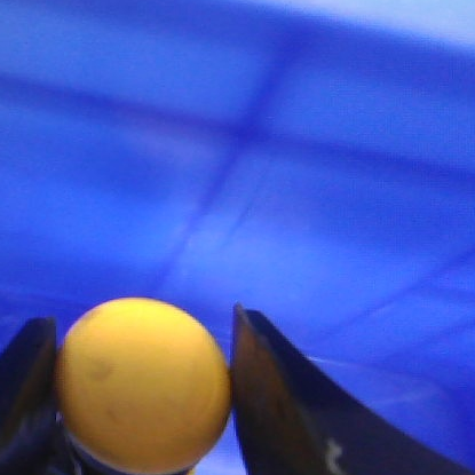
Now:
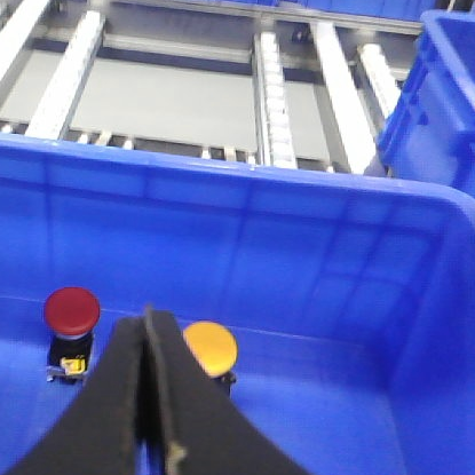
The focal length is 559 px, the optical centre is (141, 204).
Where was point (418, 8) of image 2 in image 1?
out of view
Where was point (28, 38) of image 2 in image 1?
out of view
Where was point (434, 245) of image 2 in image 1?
out of view
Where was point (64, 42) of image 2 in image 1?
out of view
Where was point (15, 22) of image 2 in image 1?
out of view
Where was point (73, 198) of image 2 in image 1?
out of view
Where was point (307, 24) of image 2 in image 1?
out of view
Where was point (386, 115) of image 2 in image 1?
out of view
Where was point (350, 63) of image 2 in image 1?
out of view
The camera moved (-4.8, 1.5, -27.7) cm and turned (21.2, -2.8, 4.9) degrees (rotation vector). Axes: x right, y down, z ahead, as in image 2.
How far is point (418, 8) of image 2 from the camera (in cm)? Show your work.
In image 1: out of view, so can't triangulate
Depth ≈ 139.9 cm
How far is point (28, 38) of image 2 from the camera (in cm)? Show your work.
In image 1: out of view, so can't triangulate
Depth ≈ 81.8 cm
